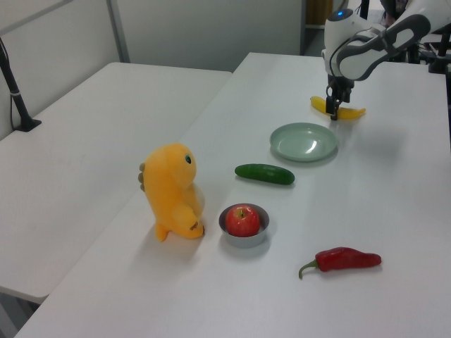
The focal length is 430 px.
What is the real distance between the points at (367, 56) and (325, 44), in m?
0.178
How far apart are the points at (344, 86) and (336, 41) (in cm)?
16.8
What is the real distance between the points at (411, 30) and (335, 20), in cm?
23.8
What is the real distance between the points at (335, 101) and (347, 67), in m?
0.212
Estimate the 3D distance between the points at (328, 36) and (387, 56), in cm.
20.1
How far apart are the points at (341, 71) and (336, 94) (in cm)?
19.2
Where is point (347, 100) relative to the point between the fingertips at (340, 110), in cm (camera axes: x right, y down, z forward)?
2.6, -3.4, 1.0
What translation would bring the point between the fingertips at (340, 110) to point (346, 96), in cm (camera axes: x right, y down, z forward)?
2.0, -4.5, 0.3
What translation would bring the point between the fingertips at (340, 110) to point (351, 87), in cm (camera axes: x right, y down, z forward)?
3.1, -7.3, -1.3
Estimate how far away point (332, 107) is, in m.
1.343
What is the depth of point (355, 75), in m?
1.133
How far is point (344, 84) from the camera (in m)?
1.310
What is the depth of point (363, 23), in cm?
116.2
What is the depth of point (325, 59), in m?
1.276
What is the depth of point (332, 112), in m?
1.355
